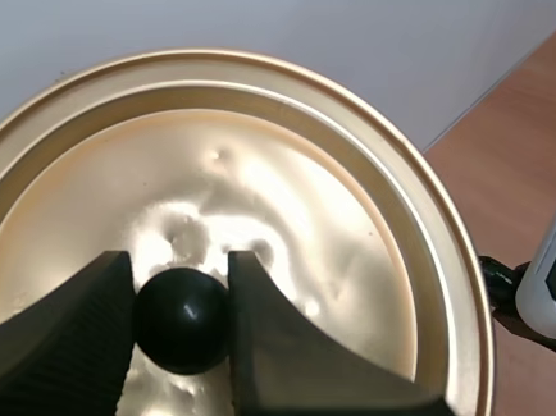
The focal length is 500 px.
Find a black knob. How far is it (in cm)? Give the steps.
Position in the image: (179, 307)
Endpoints: (180, 268), (180, 373)
Size in the image = 373 - 268 = 105 px
Physical size ≈ 2.5 cm
Depth = focal length * physical size / size in the image = 500 * 2.5 / 105 = 11.9 cm
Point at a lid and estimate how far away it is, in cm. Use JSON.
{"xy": [177, 158], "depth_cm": 15.5}
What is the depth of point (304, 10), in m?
0.304
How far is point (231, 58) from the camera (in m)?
0.154
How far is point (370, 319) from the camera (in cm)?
14.3
